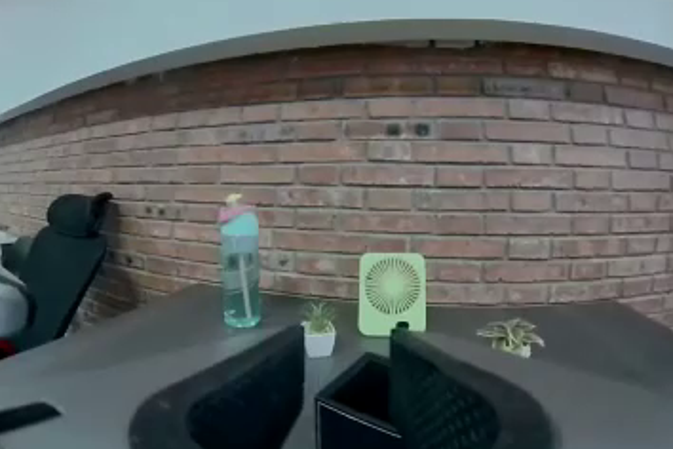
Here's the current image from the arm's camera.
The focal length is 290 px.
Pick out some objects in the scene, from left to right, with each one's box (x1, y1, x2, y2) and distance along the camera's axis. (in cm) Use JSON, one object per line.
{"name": "teal water bottle", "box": [219, 194, 262, 327], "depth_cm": 55.3}
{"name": "small potted plant", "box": [302, 303, 336, 358], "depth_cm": 47.2}
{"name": "green square fan", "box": [359, 253, 426, 337], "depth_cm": 55.7}
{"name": "small potted plant", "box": [477, 318, 546, 358], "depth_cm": 37.7}

